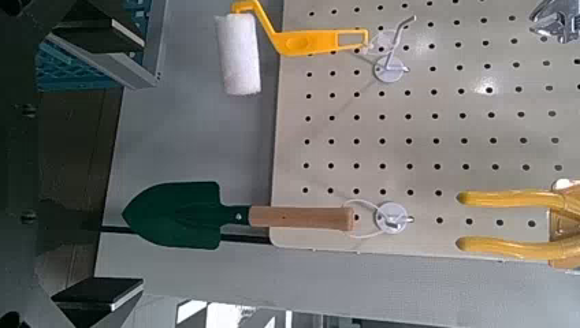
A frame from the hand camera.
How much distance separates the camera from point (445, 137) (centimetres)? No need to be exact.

Roughly 33 centimetres from the viewpoint.

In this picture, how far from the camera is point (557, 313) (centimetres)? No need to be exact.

About 31 centimetres from the camera.

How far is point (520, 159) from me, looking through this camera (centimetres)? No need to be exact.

About 31 centimetres.

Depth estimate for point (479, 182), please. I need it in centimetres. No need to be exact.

31 centimetres or so.

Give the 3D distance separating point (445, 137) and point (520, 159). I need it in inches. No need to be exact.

approx 3 inches

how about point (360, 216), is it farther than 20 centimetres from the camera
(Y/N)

Y.

